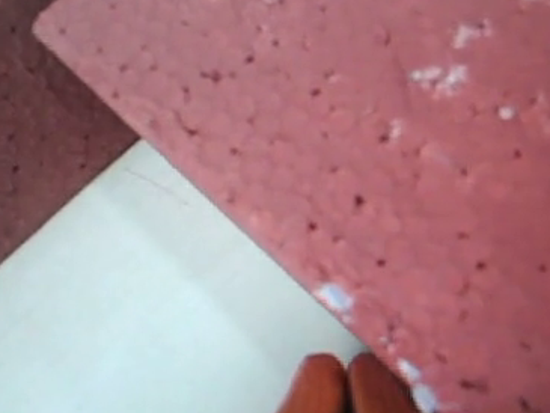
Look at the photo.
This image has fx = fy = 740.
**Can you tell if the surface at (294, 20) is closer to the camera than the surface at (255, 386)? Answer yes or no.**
yes

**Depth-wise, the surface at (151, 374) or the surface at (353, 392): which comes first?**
the surface at (353, 392)

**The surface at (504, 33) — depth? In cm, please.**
10.4 cm

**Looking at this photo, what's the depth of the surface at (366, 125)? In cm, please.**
10.4 cm

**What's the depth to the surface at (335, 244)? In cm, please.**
9.9 cm

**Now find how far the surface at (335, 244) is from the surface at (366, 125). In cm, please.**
1.8 cm

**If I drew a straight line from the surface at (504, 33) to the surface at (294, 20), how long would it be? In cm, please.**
3.1 cm

